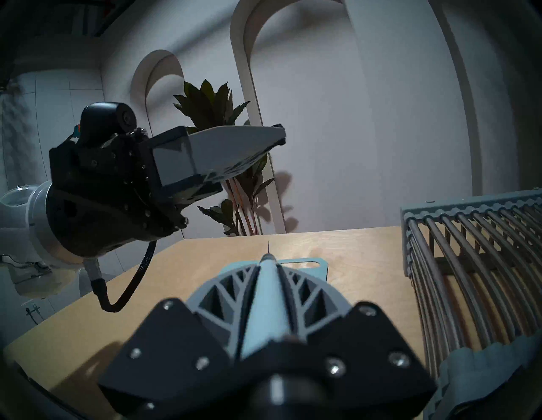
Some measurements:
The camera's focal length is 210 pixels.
<question>Need the camera-distance difference: point (177,250) minus point (69,228).</question>
<answer>0.443 metres</answer>
<question>Need the camera-distance difference: point (102,75) minus point (404,198).</question>
<answer>0.763 metres</answer>
<question>Need the camera-distance difference: point (129,82) minus point (259,132).</question>
<answer>1.663 metres</answer>
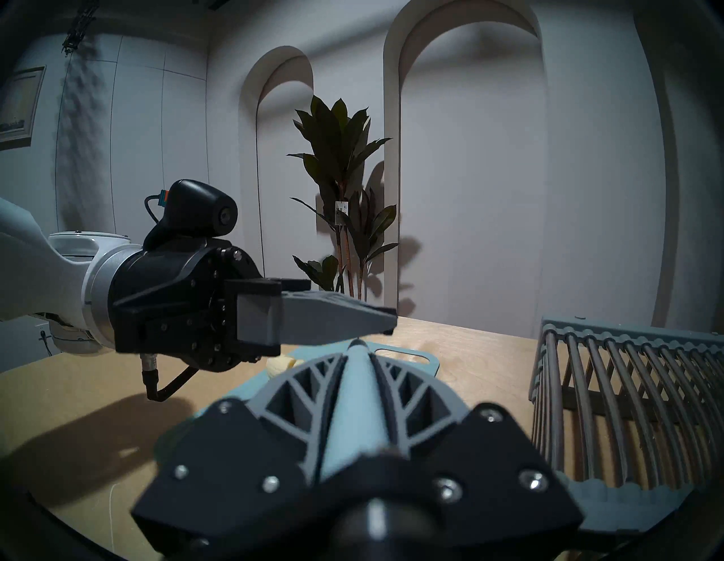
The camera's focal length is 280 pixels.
<question>Need the camera-distance difference: point (282,33) minus point (142,399).</question>
<answer>1.380 metres</answer>
<question>Need the camera-distance difference: point (248,116) minus point (499,321).</question>
<answer>0.622 metres</answer>
